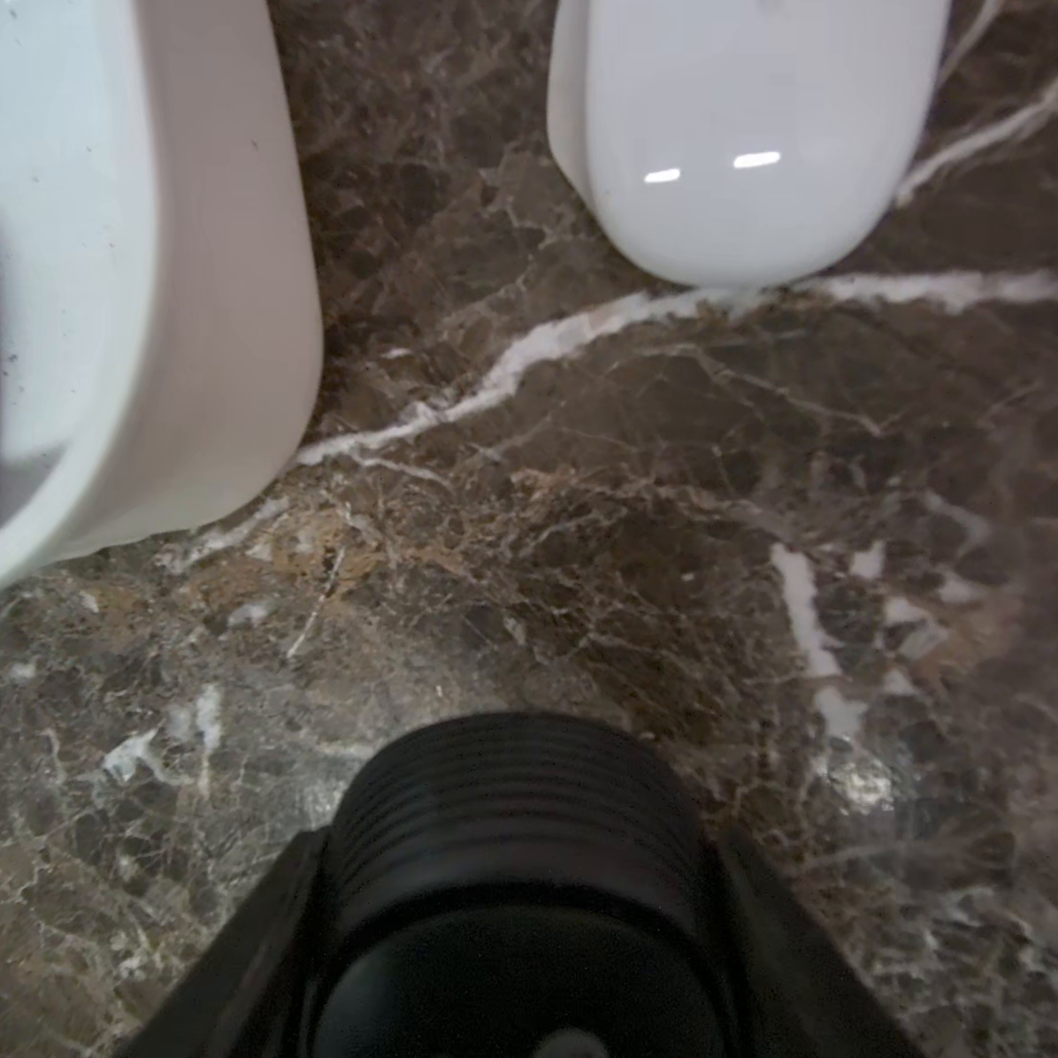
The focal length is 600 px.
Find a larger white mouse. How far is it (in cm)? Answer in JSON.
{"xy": [734, 112], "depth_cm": 9.6}
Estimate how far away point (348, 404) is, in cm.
14.6
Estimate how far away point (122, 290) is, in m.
0.079
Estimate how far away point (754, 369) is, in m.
0.123
